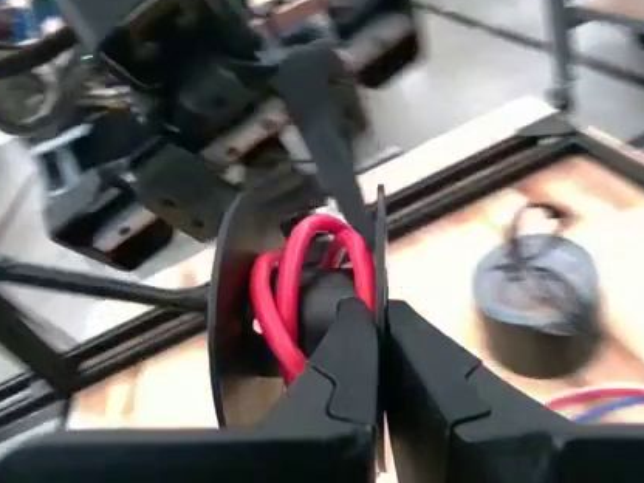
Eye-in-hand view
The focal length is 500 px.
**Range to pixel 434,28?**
352.7 centimeters.

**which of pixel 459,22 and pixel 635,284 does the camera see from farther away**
Pixel 459,22 is further.

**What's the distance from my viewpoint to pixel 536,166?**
Close to 63.4 centimeters.

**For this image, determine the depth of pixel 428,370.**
The depth is 7.4 centimeters.

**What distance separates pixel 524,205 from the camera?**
Approximately 59.9 centimeters.

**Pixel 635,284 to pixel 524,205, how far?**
My estimate is 16.9 centimeters.

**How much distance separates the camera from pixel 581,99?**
Looks like 210.8 centimeters.

